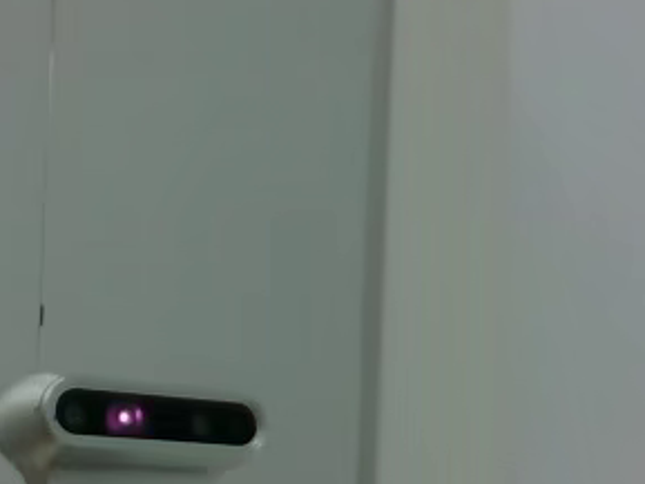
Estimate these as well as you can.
far object pixel (534, 134) vs pixel (411, 224)	Pixel (411, 224)
estimated depth of pixel (601, 157)	947 mm
measured depth of pixel (402, 433)	1280 mm
measured depth of pixel (257, 270)	1336 mm
closer to camera (pixel (603, 453) vs pixel (436, 476))	Pixel (603, 453)
